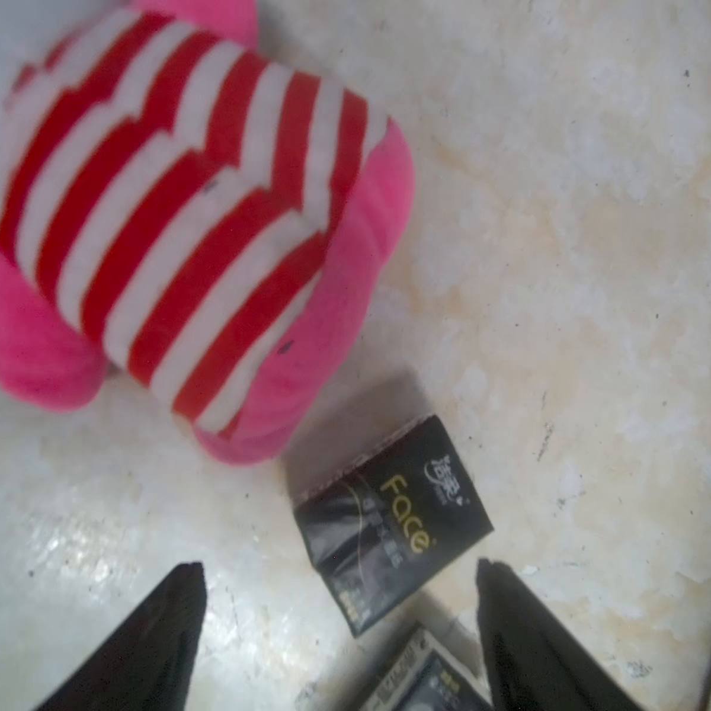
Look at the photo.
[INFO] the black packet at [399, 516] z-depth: 14 centimetres.
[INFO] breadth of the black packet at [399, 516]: 6 centimetres.
